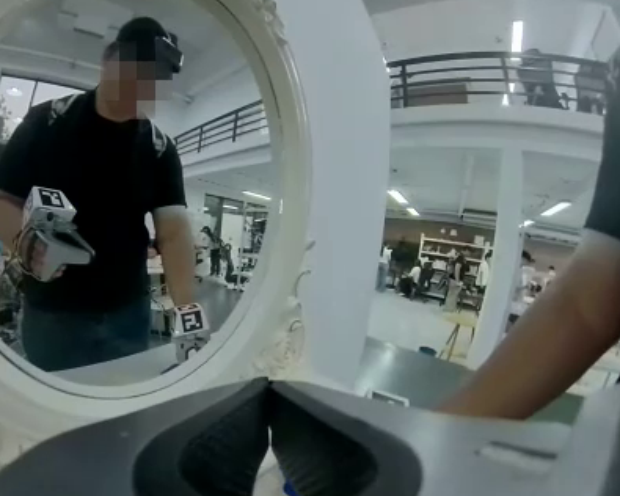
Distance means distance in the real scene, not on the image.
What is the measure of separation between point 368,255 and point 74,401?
951mm

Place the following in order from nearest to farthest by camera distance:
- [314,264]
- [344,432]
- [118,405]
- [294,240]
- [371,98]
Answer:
[344,432] < [118,405] < [294,240] < [314,264] < [371,98]

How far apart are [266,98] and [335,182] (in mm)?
262

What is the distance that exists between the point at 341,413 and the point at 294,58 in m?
0.484

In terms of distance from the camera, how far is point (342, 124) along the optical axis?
593 millimetres

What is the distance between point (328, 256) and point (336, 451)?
53.8cm

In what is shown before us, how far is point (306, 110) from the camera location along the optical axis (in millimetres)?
402

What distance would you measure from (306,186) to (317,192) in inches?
2.73

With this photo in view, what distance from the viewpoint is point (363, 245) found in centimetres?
87.7

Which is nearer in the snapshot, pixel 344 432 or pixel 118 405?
pixel 344 432

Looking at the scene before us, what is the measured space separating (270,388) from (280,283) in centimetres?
33.3

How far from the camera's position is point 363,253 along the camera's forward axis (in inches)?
34.72

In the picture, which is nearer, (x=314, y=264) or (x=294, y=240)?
(x=294, y=240)

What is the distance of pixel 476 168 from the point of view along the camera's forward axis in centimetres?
324.8

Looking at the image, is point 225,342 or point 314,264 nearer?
point 225,342

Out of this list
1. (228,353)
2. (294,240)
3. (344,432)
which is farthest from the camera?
(294,240)

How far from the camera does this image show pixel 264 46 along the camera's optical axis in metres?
0.324

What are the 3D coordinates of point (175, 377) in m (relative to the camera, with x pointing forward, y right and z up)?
(0.281, -0.192, -0.192)

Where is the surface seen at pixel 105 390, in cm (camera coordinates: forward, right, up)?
(19.9, -25.0, -18.1)

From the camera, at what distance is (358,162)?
729 millimetres

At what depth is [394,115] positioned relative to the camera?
275.6cm

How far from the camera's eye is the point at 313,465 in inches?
2.78

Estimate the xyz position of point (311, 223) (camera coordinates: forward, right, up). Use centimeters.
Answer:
(48.3, 0.4, 4.9)
